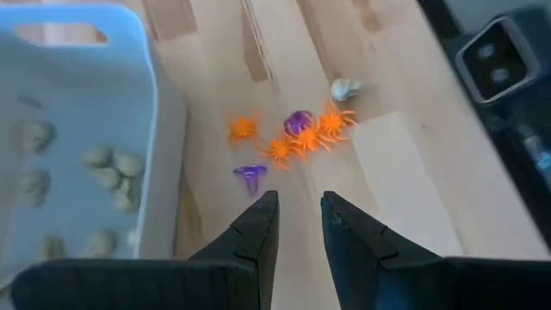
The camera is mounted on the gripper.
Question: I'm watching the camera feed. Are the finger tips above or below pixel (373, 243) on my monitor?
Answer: In the shot, the finger tips are above pixel (373, 243).

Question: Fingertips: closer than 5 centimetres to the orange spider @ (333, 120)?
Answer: no

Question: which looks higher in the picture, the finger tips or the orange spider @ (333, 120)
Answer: In the picture, the orange spider @ (333, 120) appears higher than the finger tips.

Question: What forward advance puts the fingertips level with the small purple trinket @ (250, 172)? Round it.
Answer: I'd say 9 centimetres.

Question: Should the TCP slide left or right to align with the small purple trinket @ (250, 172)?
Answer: left

